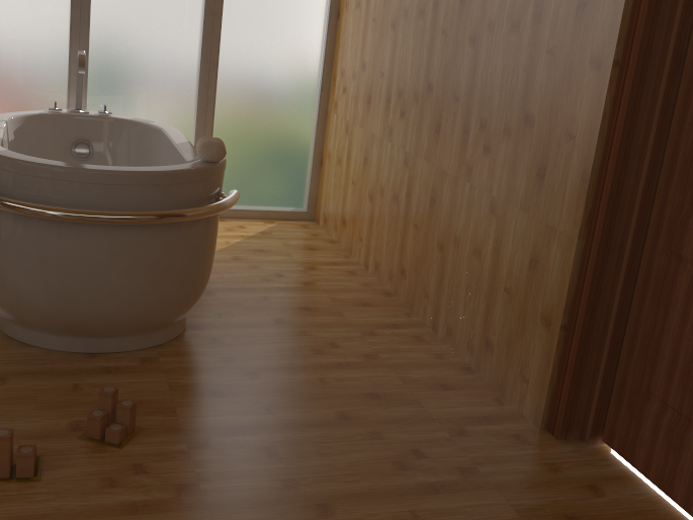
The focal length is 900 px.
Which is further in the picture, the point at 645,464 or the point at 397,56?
the point at 397,56

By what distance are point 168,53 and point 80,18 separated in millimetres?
488

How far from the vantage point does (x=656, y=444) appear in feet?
8.80

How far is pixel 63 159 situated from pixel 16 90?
564 mm

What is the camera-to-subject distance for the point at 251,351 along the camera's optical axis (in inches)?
131

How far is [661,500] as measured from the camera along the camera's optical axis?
265 cm

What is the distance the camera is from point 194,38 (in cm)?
480

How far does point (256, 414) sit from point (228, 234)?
6.85 feet

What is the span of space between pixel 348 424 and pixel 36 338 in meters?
1.14

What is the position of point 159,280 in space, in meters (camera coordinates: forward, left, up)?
(3.01, 0.63, -0.07)

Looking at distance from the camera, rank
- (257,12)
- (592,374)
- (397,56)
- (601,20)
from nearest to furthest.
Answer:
1. (601,20)
2. (592,374)
3. (397,56)
4. (257,12)

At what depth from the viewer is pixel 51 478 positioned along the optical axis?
2344 mm

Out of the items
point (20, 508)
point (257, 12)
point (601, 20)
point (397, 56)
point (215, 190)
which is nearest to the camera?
point (20, 508)

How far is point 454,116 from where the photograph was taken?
11.8 feet

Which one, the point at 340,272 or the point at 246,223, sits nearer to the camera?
the point at 340,272

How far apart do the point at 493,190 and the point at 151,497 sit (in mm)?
1677

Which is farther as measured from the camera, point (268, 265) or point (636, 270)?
point (268, 265)

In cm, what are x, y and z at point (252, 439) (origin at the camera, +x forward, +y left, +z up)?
(268, 28, -54)

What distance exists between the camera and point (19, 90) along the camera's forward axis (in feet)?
15.1

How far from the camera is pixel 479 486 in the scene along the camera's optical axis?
2591mm

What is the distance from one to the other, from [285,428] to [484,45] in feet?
5.33

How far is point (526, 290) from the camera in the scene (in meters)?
3.08

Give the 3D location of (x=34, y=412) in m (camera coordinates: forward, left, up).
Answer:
(2.67, 0.94, -0.46)
